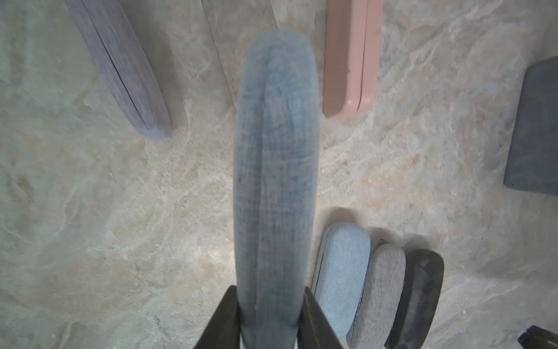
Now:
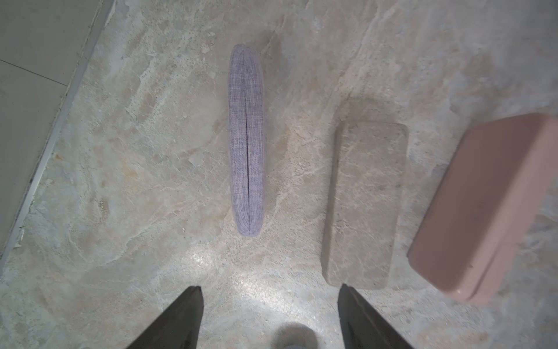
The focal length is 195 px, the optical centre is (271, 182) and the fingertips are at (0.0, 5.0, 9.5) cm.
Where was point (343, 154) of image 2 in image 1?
[213, 25]
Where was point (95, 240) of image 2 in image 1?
[32, 220]
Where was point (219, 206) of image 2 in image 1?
[134, 138]
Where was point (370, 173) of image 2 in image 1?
[244, 34]
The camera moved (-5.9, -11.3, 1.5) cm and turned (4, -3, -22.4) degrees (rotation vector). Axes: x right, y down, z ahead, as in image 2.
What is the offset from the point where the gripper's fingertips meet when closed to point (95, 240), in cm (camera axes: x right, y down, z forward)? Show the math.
Same point in image 1: (32, 220)
Lens distortion: small
With the camera's turn undone = (32, 220) rotated by (-4, 3, 22.4) degrees = (57, 144)
Parallax in y = 144 - 240 = -96 px
Pixels from centre = 144 - 182 = -38 px
Depth = (focal length * move down - pixels from centre * move ahead) / parallax = (195 * (-11.3) - (-38) * 1.5) / (-96) = (-2203.5 - (-57)) / (-96) = -2146.5 / (-96) = 22.4 cm
Right of the camera ≈ -20.2 cm
Down from the camera ≈ 6.1 cm
Offset = (right, down, depth) - fingertips = (-20.2, 6.1, 22.4) - (0.0, 5.0, 9.5) = (-20.2, 1.1, 12.9) cm
Is that point where the fingertips would close? no
